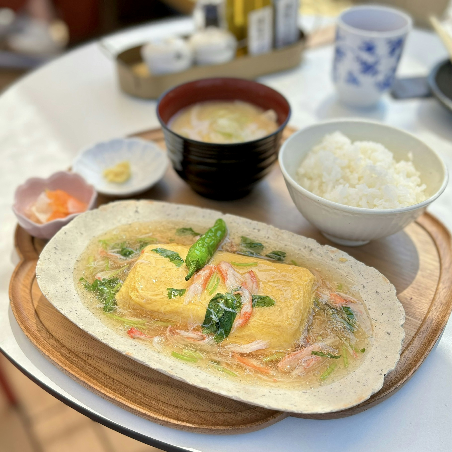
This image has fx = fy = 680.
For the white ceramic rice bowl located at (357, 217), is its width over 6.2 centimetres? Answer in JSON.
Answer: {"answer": true}
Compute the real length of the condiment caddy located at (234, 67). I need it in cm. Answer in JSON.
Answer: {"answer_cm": 19.7}
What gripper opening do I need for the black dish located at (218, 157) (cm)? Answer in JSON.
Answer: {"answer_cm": 10.1}
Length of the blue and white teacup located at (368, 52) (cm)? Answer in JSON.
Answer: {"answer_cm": 10.3}
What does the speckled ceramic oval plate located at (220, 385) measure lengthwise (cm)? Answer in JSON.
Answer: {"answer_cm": 26.1}
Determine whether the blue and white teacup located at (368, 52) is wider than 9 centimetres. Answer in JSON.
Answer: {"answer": false}
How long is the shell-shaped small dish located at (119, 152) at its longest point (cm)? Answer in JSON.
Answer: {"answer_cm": 8.6}
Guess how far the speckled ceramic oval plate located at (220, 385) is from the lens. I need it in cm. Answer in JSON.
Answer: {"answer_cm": 44.4}
